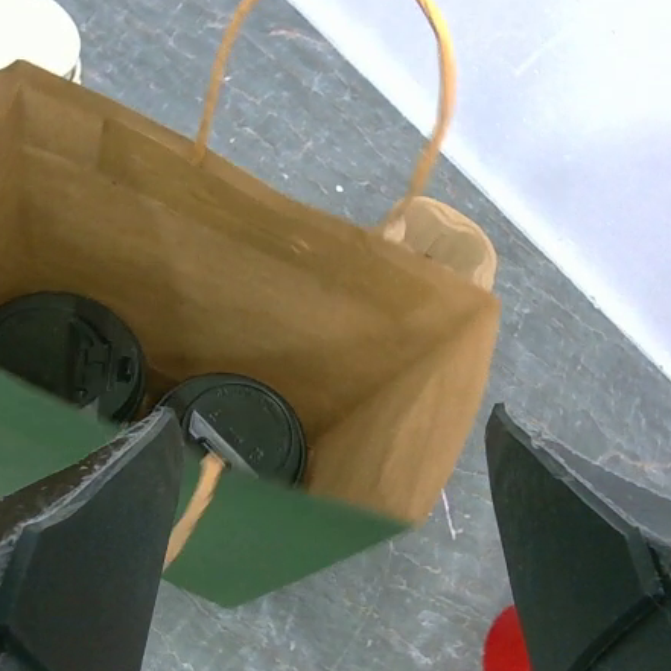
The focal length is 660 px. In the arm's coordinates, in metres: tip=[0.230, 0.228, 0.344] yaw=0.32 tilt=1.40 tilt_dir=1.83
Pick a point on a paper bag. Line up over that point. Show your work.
Paper bag: at (67, 200)
Spot straight below the gripper: (145, 609)
Gap right in the image ~ -0.084 m
Gap up in the image ~ 0.157 m
Image right, in the arm's axes = (cos(yaw), sin(yaw)) = (cos(0.32), sin(0.32)) = (0.949, 0.315)
Image up, in the arm's axes = (-sin(yaw), cos(yaw)) = (-0.315, 0.949)
Move = gap right * image right + gap up * image up = -0.084 * (0.949, 0.315) + 0.157 * (-0.315, 0.949) = (-0.129, 0.123) m
New position = tip + move = (0.230, 0.228) + (-0.129, 0.123) = (0.101, 0.351) m
Distance to move = sqrt((-0.129)**2 + 0.123**2) = 0.178 m
Already lined up (within 0.02 m)? 0.178 >= 0.02, so no
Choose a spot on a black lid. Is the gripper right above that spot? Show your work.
Black lid: at (55, 337)
Spot straight below the gripper: (145, 609)
Gap right in the image ~ -0.079 m
Gap up in the image ~ 0.111 m
Image right, in the arm's axes = (cos(yaw), sin(yaw)) = (cos(0.32), sin(0.32)) = (0.949, 0.315)
Image up, in the arm's axes = (-sin(yaw), cos(yaw)) = (-0.315, 0.949)
Move = gap right * image right + gap up * image up = -0.079 * (0.949, 0.315) + 0.111 * (-0.315, 0.949) = (-0.110, 0.080) m
New position = tip + move = (0.230, 0.228) + (-0.110, 0.080) = (0.120, 0.308) m
Distance to move = sqrt((-0.110)**2 + 0.080**2) = 0.136 m
Lined up (within 0.02 m)? 0.136 >= 0.02, so no
